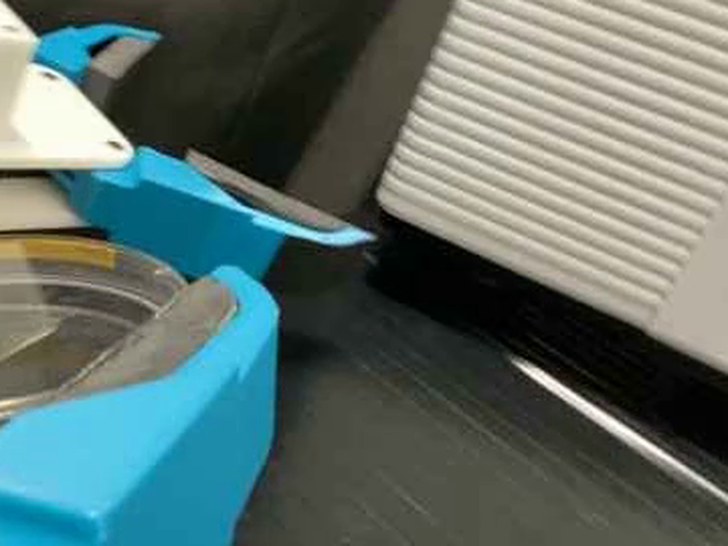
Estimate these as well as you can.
In this image, the depth of point 251,530 is roughly 26 centimetres.
Point 383,367 sits 37 centimetres from the camera.
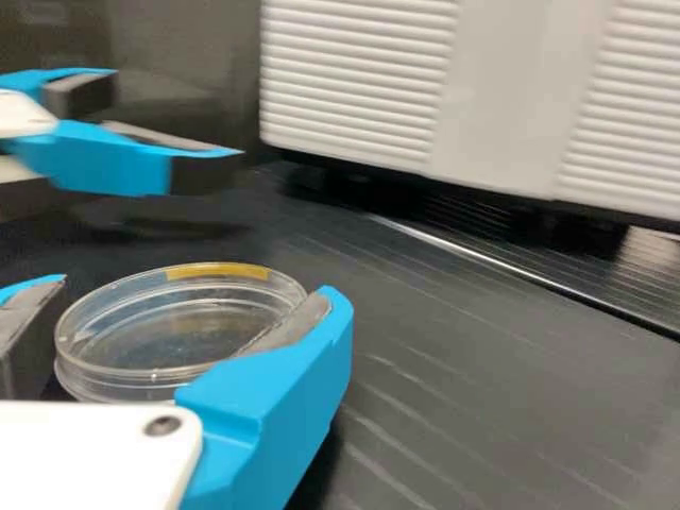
In this image, the depth of point 480,482 is roughly 14 centimetres.
Point 50,247 sits 23 centimetres from the camera.
